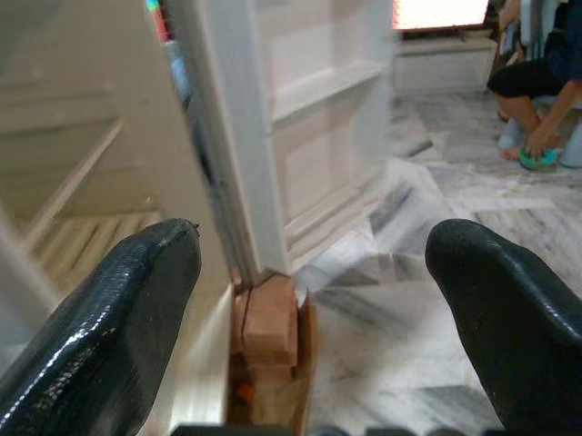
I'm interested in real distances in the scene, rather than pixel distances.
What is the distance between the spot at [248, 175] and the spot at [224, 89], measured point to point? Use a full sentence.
Measured point to point, the spot at [248, 175] and the spot at [224, 89] are 0.144 metres apart.
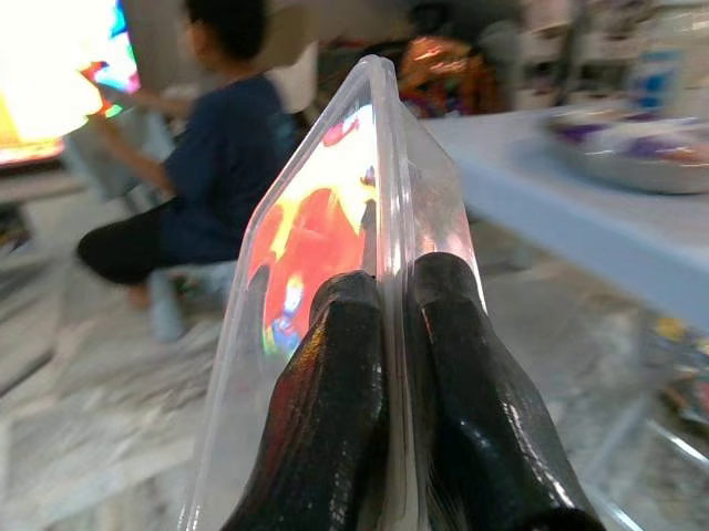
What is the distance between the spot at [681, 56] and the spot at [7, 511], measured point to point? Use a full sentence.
Measured point to point, the spot at [681, 56] and the spot at [7, 511] are 1.264 metres apart.
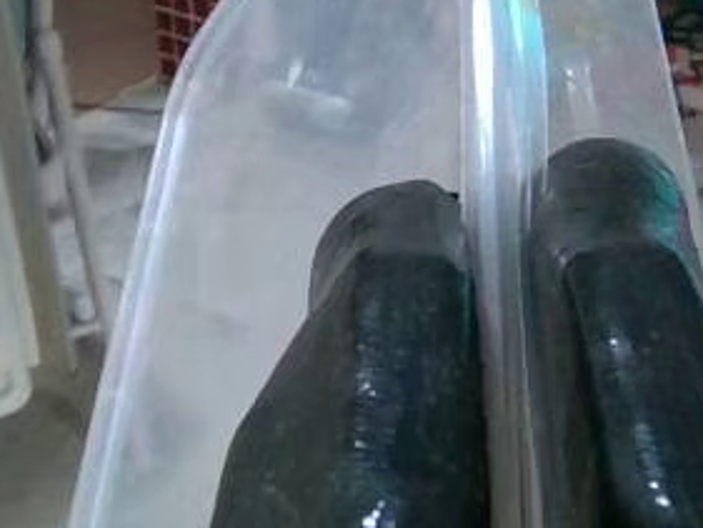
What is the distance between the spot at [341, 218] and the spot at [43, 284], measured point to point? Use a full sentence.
Measured point to point, the spot at [341, 218] and the spot at [43, 284] are 0.784 metres apart.
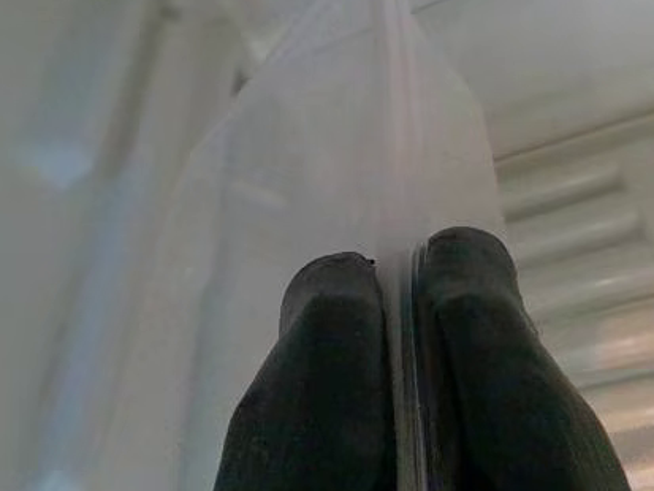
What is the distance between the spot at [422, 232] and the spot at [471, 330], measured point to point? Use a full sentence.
Measured point to point, the spot at [422, 232] and the spot at [471, 330] are 0.031 metres apart.
